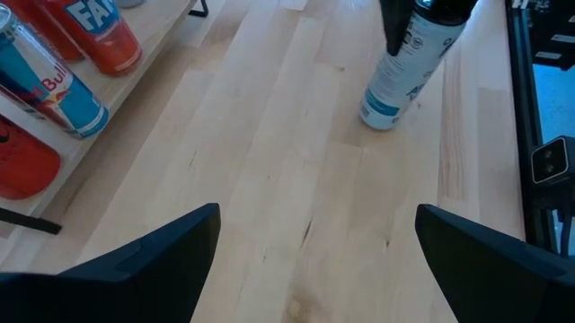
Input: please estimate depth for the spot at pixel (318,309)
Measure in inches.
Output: 11.4 inches.
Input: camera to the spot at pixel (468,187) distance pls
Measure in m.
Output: 0.342 metres.
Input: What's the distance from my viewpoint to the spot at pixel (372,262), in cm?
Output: 30.8 centimetres.
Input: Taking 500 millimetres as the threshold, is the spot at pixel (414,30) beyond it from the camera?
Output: No.
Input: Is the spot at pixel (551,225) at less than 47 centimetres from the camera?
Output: Yes.
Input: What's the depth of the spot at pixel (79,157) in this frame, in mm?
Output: 338 millimetres.
